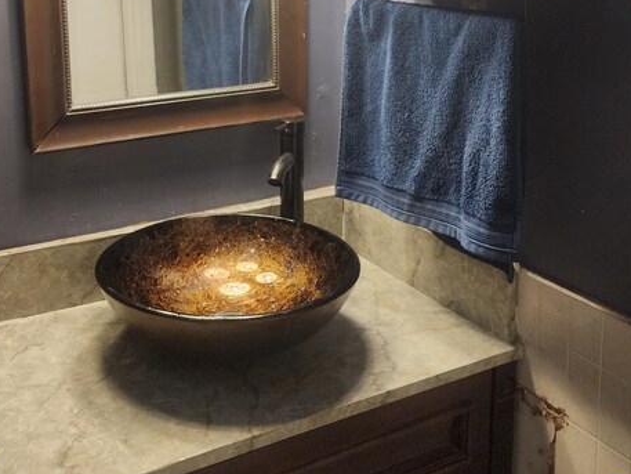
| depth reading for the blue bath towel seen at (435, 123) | 1.86 meters |
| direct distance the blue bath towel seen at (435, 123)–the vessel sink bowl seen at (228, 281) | 0.42 meters |
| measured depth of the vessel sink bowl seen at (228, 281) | 1.97 meters |
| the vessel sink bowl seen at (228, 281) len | 0.41 meters |
